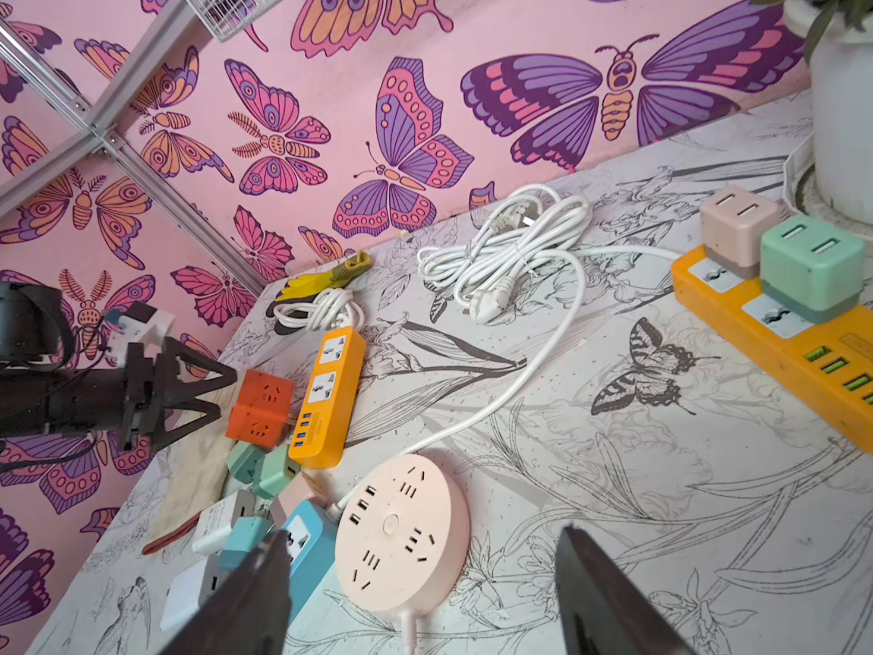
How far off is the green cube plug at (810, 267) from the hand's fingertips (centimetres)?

roughly 25.0 cm

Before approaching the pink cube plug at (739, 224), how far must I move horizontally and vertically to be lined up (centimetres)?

right: 19.6 cm; up: 3.0 cm

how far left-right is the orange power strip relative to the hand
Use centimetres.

right: 22.5 cm

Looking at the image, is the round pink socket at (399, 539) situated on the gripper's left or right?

left

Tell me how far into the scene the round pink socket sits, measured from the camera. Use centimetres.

roughly 29.9 cm

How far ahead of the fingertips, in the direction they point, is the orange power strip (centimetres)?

roughly 11.8 cm

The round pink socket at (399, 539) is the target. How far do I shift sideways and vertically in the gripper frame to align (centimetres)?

left: 1.9 cm; down: 17.8 cm

